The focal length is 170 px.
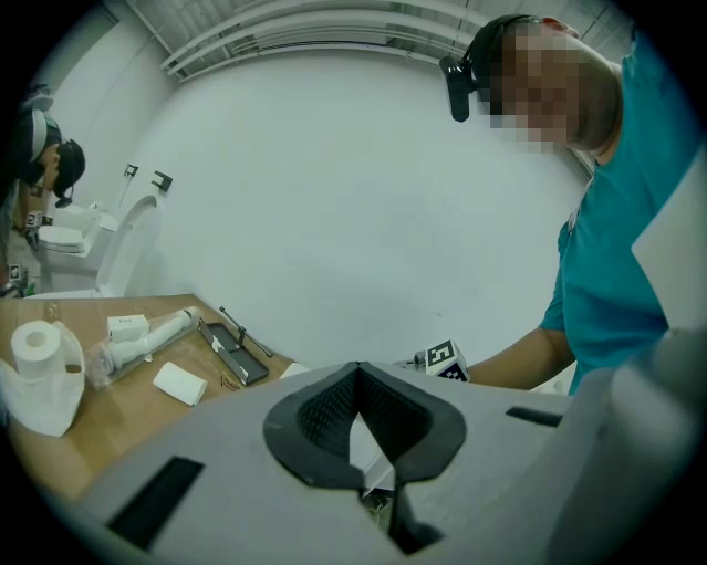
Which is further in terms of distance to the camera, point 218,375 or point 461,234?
point 461,234

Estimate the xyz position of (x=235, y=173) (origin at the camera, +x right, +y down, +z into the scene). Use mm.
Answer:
(-580, -532, 628)

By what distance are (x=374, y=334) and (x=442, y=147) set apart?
0.853 m

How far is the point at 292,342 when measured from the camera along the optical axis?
22.99 inches

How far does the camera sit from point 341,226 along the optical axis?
58.4cm

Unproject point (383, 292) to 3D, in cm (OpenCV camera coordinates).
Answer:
(10.4, 3.5, 57.0)

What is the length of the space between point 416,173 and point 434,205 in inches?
6.08

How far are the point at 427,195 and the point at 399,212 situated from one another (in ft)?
0.465

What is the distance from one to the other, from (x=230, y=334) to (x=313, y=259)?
0.417 m

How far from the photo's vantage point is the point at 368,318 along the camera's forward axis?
1.873 ft

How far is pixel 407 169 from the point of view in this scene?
57.5 centimetres

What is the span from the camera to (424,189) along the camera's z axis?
1.867ft

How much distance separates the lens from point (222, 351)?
404 millimetres

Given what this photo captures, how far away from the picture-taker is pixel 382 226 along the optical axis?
0.575m

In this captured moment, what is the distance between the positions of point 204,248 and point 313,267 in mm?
570

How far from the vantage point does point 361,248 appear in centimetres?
57.8

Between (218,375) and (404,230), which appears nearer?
(218,375)

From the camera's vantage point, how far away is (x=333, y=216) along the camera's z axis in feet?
1.924

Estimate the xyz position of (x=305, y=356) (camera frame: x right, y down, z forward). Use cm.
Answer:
(-17.7, 27.6, 57.9)

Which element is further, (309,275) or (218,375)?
(309,275)

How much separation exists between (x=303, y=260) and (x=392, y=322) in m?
0.386
